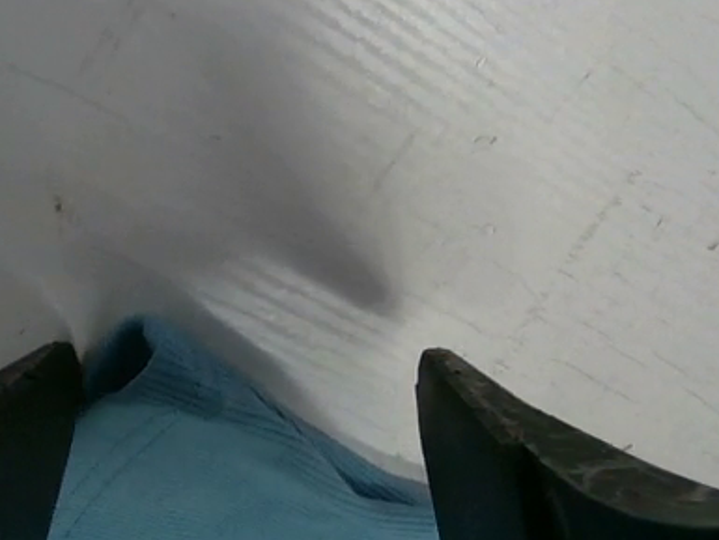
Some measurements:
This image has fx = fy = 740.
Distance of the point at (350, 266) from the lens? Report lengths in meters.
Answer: 0.153
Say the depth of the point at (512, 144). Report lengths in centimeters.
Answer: 15.0
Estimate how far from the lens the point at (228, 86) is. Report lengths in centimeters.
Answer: 12.7
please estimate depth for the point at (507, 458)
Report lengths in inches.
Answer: 3.7
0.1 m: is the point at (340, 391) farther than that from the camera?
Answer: Yes.
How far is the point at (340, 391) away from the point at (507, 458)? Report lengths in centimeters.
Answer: 7.9
